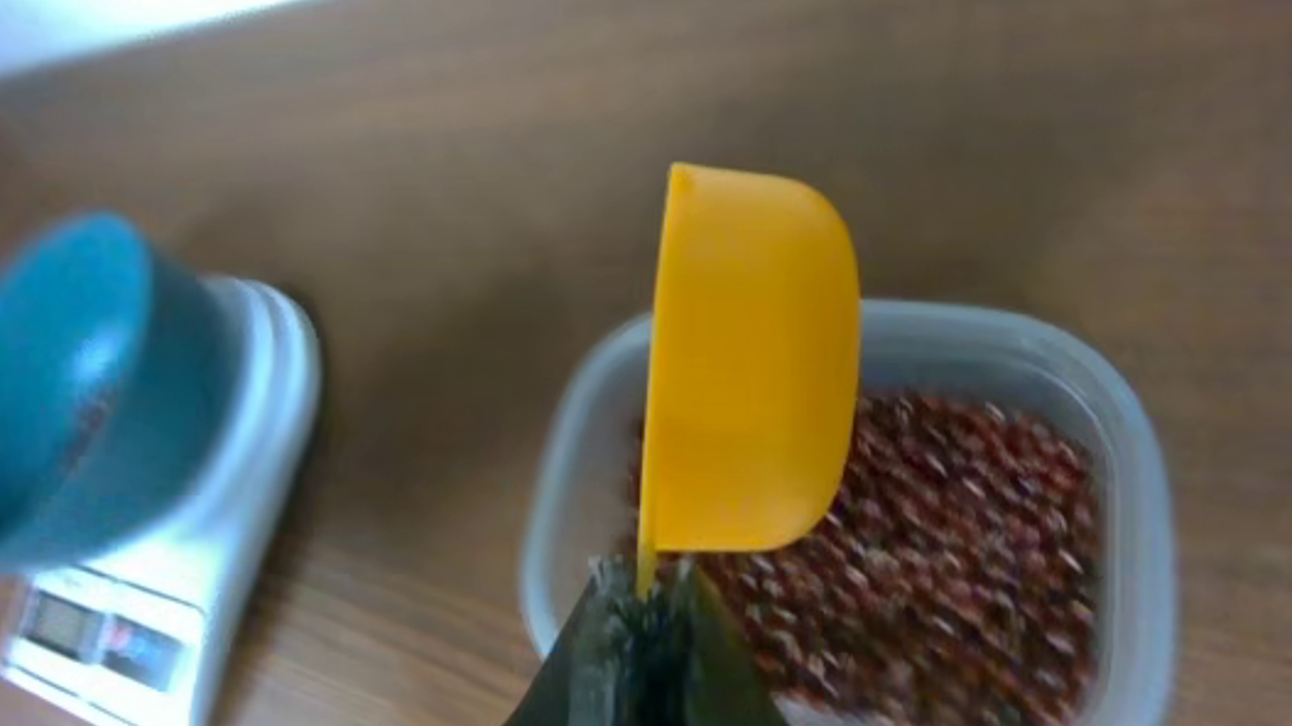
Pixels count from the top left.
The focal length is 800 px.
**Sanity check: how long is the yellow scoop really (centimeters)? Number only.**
5

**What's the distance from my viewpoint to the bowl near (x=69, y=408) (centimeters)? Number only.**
43

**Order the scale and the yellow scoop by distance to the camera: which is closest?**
yellow scoop

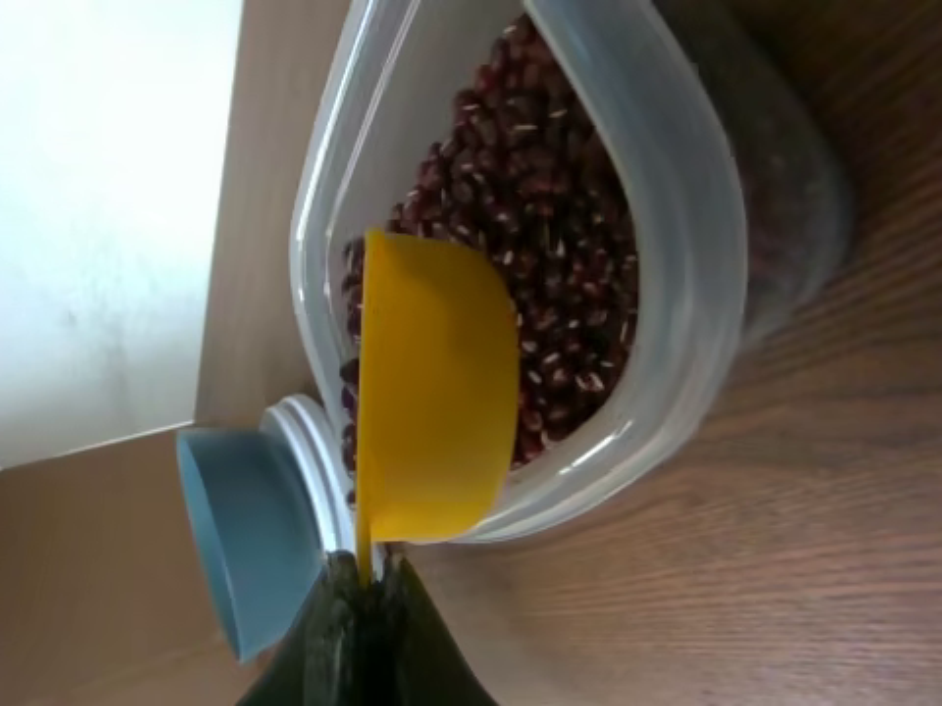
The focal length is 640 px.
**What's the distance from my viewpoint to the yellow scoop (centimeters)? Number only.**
10

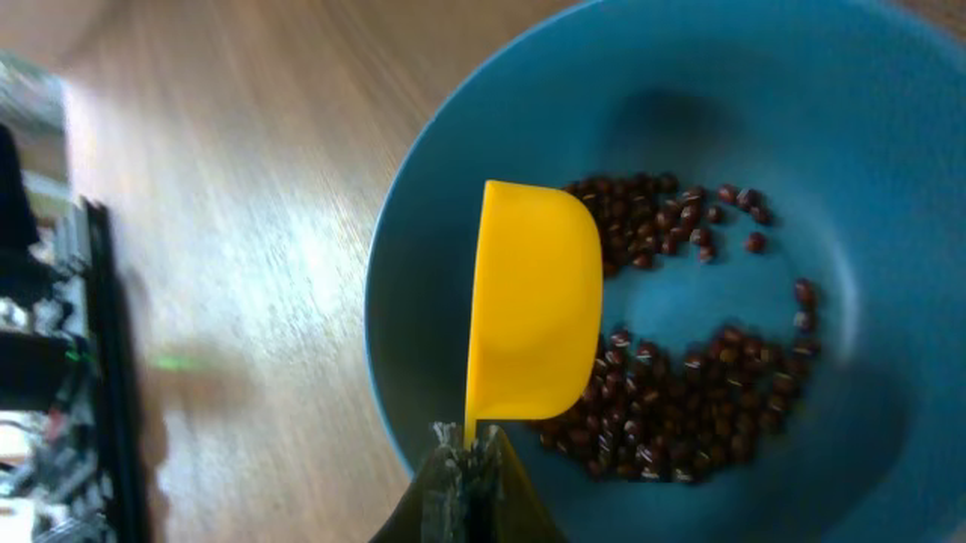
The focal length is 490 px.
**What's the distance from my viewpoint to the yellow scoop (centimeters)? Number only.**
11

